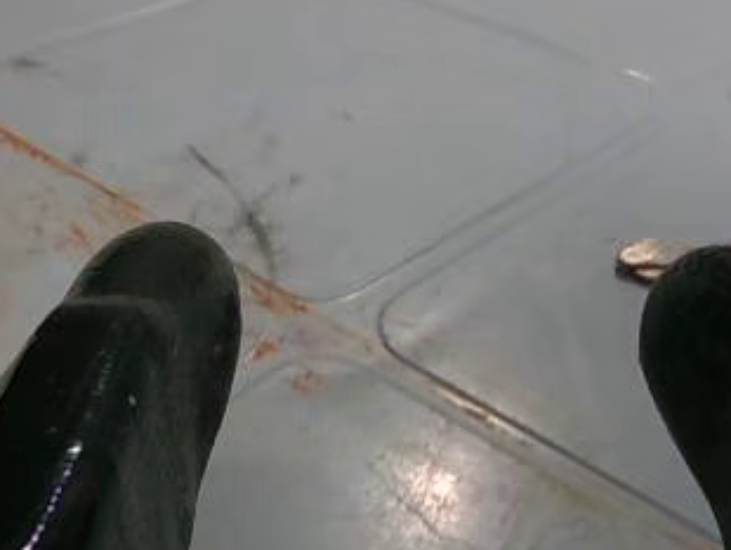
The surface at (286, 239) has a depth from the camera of 17.4 centimeters.
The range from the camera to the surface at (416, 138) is 20.3 centimeters.
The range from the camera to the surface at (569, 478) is 13.7 centimeters.
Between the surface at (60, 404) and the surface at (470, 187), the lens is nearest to the surface at (60, 404).
